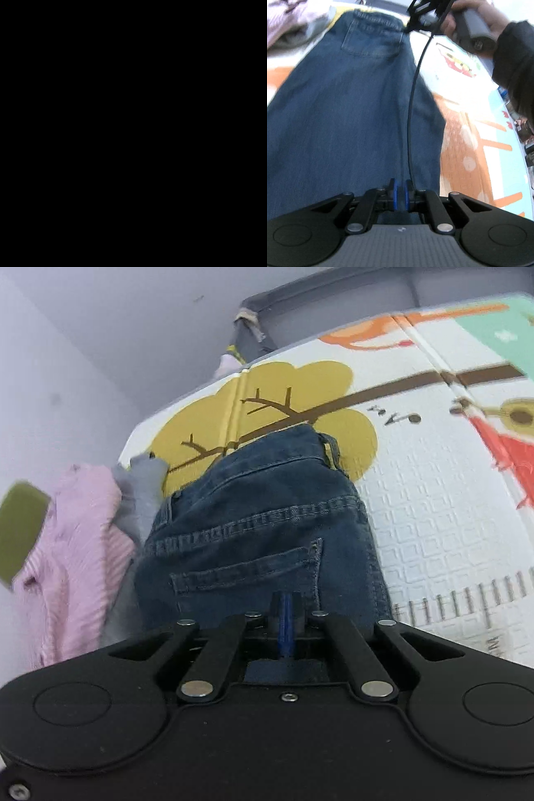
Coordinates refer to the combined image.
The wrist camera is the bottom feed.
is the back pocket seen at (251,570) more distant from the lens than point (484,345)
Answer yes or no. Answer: No
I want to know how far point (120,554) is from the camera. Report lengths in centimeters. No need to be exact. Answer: Roughly 29 centimeters from the viewpoint.
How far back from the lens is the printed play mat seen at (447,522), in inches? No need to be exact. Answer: It's roughly 8 inches from the lens.
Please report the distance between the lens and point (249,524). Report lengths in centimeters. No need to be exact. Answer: I'd say 21 centimeters.
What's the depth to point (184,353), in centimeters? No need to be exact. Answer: 139 centimeters from the camera.
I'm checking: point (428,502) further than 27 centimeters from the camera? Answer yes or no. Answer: No
